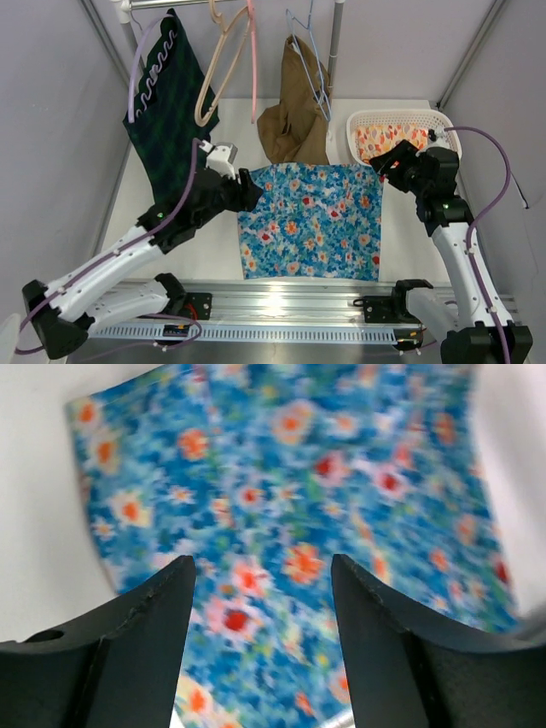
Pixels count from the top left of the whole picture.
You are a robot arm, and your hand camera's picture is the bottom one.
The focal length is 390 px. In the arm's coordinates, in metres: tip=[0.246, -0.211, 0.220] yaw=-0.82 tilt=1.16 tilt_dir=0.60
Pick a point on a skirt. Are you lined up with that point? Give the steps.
Skirt: at (293, 475)
Where the gripper would land if lowered vertically: (186, 587)
Gap right in the picture ≈ 0.092 m
Gap up in the picture ≈ 0.103 m
Picture right, in the arm's axes = (cos(yaw), sin(yaw)) = (cos(-0.82), sin(-0.82)) = (0.682, -0.731)
Picture up, in the arm's axes = (-sin(yaw), cos(yaw)) = (0.731, 0.682)
Move = gap right · picture right + gap up · picture up = 0.092 · (0.682, -0.731) + 0.103 · (0.731, 0.682) = (0.138, 0.003) m
New position = tip + move = (0.246, -0.211) + (0.138, 0.003) = (0.384, -0.208) m
Length of the move = √(0.138² + 0.003²) = 0.138 m
Lined up (within 0.02 m)? 0.138 ≥ 0.02, so no
